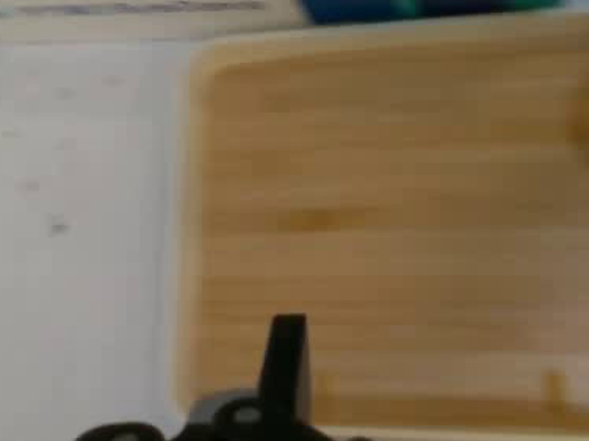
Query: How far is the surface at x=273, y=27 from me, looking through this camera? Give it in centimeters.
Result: 46.7 cm.
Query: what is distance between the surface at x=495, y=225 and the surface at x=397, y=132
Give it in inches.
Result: 2.6 in.
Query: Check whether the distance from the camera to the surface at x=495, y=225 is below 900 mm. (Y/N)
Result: Y.
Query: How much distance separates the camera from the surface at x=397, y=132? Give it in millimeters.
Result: 450 mm.
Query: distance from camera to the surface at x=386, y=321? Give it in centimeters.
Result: 43.4 cm.
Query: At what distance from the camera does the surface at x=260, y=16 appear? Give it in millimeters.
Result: 456 mm.
